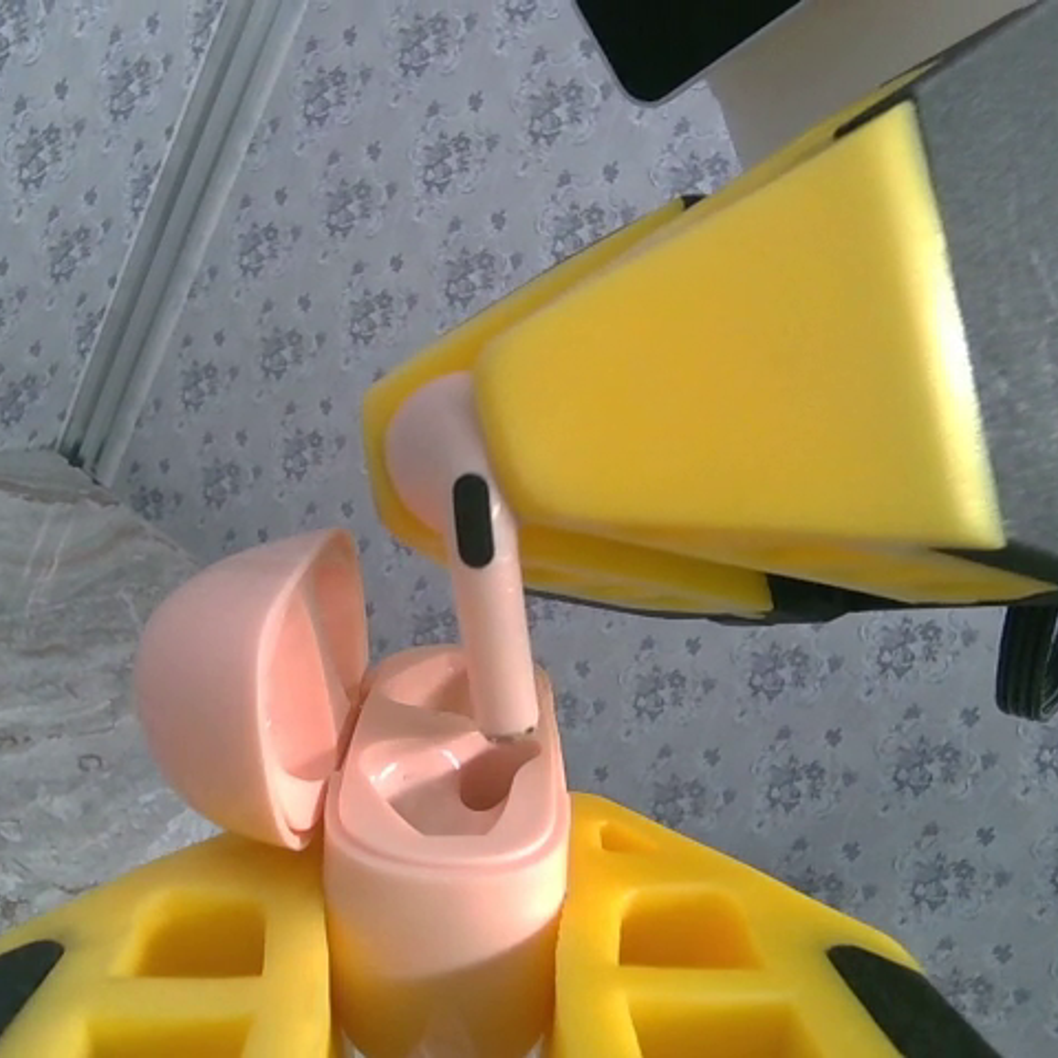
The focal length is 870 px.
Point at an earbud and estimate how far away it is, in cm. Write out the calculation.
Pixel: (439, 463)
Opposite edges: (420, 391), (522, 735)
Apparent size = sqrt((522 - 420)**2 + (735 - 391)**2) = 359 px
Real size ~ 3.1 cm
Depth = focal length * real size / apparent size = 870 * 3.1 / 359 = 7.5 cm
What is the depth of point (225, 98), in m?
0.686
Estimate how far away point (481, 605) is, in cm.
7.3
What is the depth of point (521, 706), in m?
0.073
